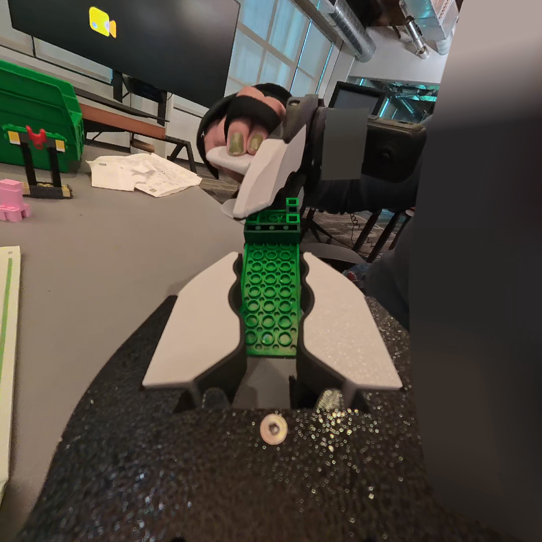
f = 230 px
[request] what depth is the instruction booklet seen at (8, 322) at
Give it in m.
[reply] 0.156
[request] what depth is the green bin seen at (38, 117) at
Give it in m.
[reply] 0.342
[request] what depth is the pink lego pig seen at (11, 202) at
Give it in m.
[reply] 0.247
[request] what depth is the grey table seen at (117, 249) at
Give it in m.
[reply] 0.267
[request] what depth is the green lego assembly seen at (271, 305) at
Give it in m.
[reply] 0.114
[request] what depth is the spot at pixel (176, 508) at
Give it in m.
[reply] 0.039
